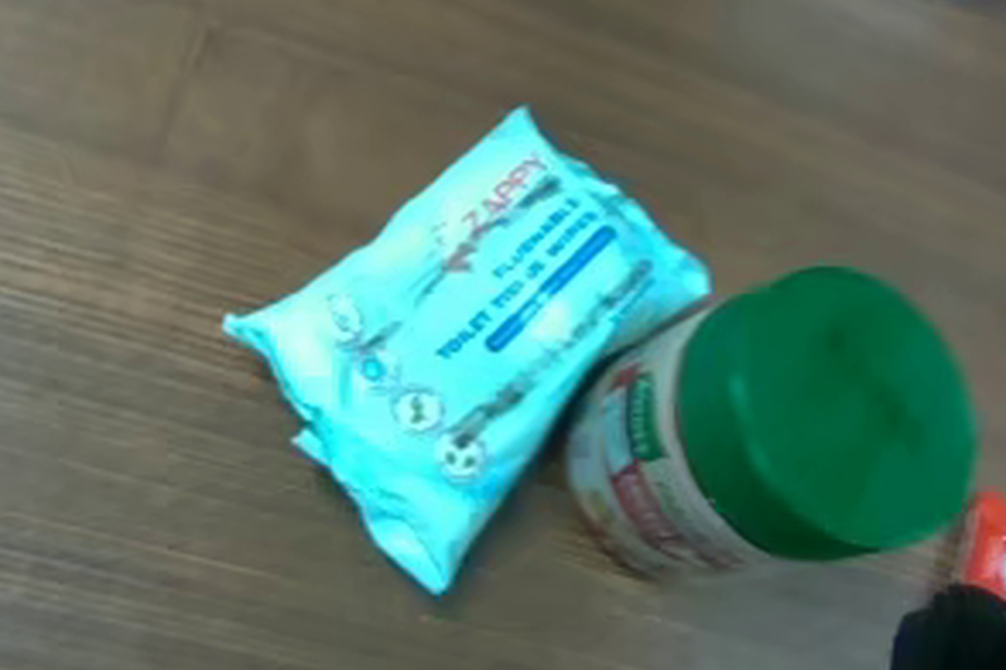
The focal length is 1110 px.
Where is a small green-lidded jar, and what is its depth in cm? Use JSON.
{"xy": [771, 435], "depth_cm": 24.1}
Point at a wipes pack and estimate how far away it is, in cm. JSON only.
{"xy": [436, 343], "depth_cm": 28.9}
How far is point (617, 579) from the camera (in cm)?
30.9
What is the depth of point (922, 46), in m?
0.426
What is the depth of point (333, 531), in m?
0.290
